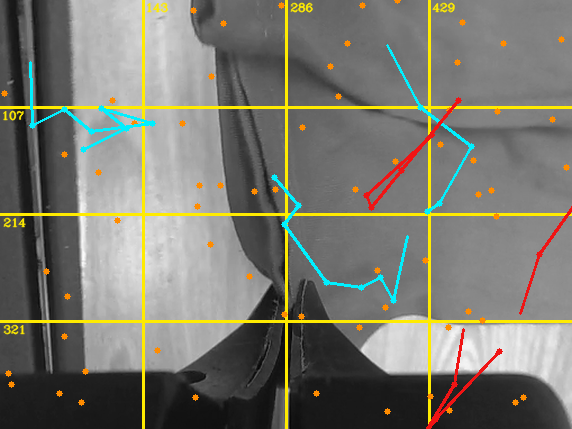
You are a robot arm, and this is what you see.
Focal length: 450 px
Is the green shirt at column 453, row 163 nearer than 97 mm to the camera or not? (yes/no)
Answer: no
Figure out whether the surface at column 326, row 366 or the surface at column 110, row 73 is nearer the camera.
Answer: surface at column 326, row 366
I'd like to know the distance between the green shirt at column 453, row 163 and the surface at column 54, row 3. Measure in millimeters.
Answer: 177
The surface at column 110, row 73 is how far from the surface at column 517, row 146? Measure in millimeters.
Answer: 181
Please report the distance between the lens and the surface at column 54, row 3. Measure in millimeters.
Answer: 179
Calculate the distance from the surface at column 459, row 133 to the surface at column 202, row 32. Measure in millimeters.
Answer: 117
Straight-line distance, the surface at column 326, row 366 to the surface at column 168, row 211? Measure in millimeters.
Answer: 136
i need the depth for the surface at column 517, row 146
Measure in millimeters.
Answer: 201
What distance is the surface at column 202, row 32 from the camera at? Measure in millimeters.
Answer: 178
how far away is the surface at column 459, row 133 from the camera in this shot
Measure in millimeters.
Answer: 198
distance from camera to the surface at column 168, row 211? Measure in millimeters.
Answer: 197
